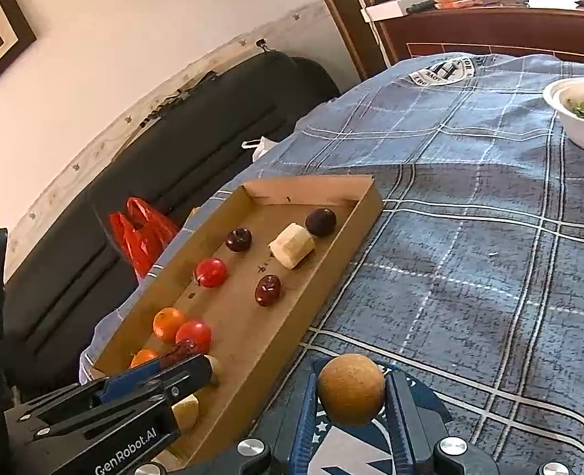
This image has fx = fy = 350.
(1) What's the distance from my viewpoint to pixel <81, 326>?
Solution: 1.16 m
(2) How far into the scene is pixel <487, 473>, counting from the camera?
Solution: 0.05 m
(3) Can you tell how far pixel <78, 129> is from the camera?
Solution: 1.24 m
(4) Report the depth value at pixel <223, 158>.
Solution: 1.25 m
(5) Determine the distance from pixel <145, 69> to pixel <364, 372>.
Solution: 1.57 m
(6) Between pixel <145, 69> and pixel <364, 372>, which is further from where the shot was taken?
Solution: pixel <145, 69>
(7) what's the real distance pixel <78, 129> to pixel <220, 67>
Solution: 0.66 m
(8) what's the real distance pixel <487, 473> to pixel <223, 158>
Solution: 1.28 m
